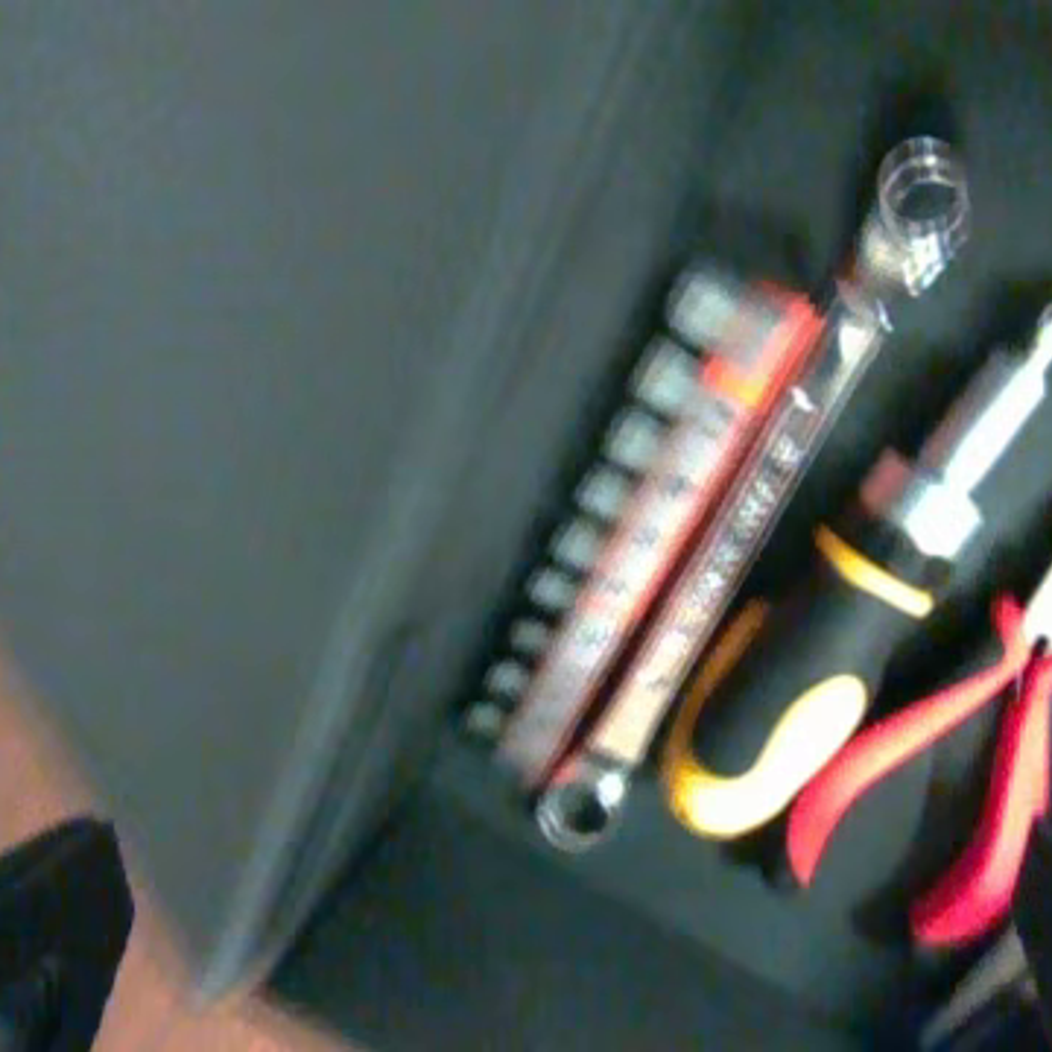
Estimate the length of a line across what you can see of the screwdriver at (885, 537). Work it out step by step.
Actual size ≈ 11.5 cm
Opposite edges: (692, 827), (1009, 351)
Size in pixels = sqrt((1009 - 692)^2 + (827 - 351)^2) = 572 px
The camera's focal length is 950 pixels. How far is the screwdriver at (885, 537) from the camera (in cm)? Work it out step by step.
Depth = focal length * actual size / size in pixels = 950 * 11.5 / 572 = 19.1 cm
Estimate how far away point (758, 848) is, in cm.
22.4
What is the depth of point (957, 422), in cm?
18.1
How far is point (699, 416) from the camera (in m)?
0.19
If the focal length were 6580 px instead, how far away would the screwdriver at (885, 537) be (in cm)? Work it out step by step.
Depth = focal length * actual size / size in pixels = 6580 * 11.5 / 572 = 132.3 cm
